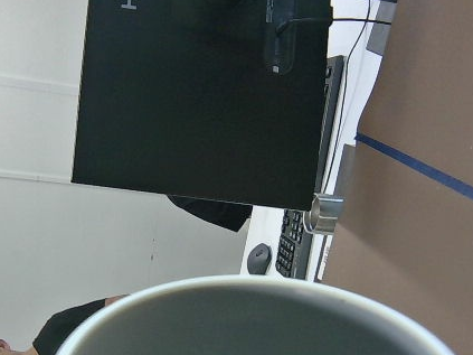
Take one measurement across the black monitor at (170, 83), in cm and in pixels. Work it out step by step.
Physical size ≈ 31.5 cm
Edge pixels: (81, 75), (323, 98)
Size in pixels = √((323 - 81)² + (98 - 75)²) = 243 px
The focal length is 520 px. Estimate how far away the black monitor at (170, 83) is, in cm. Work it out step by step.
Depth = focal length · physical size / size in pixels = 520 · 31.5 / 243 = 67.4 cm
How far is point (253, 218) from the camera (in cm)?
138.5
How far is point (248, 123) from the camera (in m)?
0.668
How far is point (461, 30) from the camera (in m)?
0.473
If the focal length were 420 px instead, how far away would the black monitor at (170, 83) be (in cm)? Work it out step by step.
Depth = focal length · physical size / size in pixels = 420 · 31.5 / 243 = 54.4 cm
